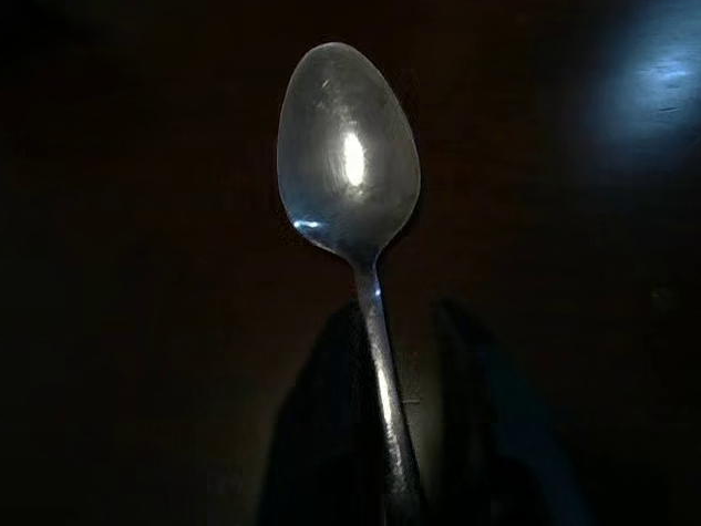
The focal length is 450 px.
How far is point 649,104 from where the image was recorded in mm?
126

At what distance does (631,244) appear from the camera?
11.0 centimetres

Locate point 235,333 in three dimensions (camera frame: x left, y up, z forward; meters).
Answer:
(0.028, -0.017, 0.109)

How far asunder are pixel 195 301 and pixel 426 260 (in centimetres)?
6.3

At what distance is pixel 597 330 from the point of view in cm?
10.4

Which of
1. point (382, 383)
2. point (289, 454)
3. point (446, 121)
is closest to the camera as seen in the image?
point (289, 454)

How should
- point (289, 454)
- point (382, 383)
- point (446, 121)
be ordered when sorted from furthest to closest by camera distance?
point (446, 121), point (382, 383), point (289, 454)

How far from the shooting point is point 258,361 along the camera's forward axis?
104 millimetres

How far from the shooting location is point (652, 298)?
0.104 meters

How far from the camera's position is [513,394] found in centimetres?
7.2

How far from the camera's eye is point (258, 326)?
0.109 meters

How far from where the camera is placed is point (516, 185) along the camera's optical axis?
12.3cm

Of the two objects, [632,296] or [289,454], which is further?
[632,296]

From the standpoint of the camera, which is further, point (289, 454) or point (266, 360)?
point (266, 360)

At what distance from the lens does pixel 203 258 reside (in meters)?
0.126

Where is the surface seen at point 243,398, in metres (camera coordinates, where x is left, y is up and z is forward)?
(0.024, -0.031, 0.101)

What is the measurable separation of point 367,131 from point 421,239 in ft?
0.111

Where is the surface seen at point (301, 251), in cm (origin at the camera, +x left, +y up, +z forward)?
(1.3, 0.3, 12.4)

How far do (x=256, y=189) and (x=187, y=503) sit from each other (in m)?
0.083

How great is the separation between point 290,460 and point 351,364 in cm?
2.3

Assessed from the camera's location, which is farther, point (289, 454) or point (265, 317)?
point (265, 317)

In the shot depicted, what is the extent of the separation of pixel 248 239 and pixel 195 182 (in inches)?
1.35

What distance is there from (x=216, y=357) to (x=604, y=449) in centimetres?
8.9
